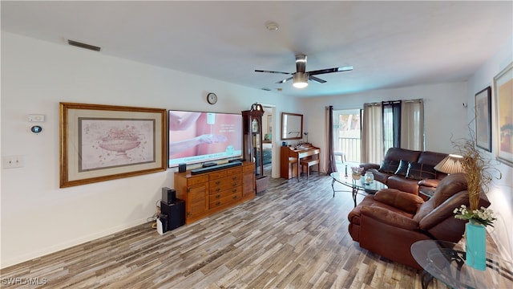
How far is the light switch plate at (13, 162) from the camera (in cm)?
210.9
